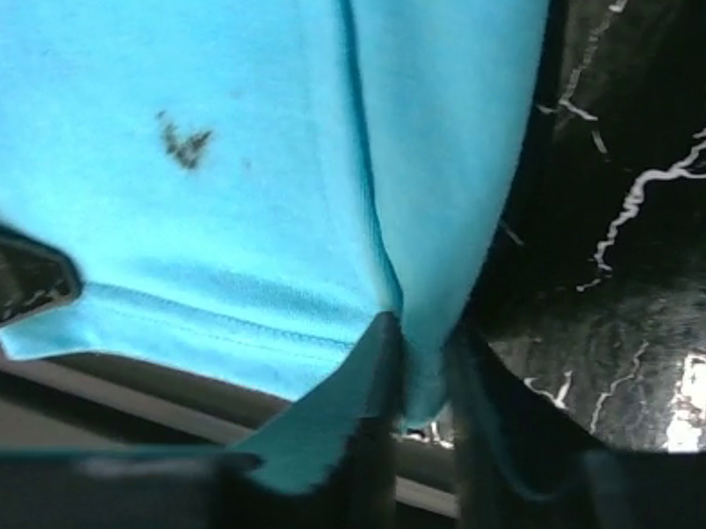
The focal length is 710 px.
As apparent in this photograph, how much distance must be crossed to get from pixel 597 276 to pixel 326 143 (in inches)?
2.20

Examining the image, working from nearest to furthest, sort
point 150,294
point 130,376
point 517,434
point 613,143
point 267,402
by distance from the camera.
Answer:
point 517,434, point 613,143, point 150,294, point 267,402, point 130,376

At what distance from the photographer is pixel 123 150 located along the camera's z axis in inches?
6.21

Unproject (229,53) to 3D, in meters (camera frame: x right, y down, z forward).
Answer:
(-0.023, -0.040, 0.134)

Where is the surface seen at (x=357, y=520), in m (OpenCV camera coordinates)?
(0.001, 0.024, 0.067)

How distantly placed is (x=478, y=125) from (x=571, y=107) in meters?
0.016

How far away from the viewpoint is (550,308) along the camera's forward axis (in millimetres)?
136

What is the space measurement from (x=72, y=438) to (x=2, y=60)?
0.472ft

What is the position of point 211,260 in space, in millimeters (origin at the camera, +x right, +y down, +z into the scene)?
(-31, -1, 163)

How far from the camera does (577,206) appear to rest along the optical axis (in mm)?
122

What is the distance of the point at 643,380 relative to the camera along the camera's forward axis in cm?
13.5

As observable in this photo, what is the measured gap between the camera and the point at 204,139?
14.6 cm

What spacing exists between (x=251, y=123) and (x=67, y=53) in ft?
0.149

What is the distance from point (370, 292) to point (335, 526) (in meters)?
0.089

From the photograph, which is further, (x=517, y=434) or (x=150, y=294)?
(x=150, y=294)

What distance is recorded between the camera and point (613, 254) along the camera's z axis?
0.406 ft

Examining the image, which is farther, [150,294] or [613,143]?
[150,294]

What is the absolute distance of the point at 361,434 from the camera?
0.087m

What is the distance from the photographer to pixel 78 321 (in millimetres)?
200

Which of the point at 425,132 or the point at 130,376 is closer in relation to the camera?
the point at 425,132

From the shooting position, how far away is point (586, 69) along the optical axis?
0.356 ft

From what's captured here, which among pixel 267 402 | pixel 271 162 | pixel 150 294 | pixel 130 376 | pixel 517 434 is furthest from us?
pixel 130 376
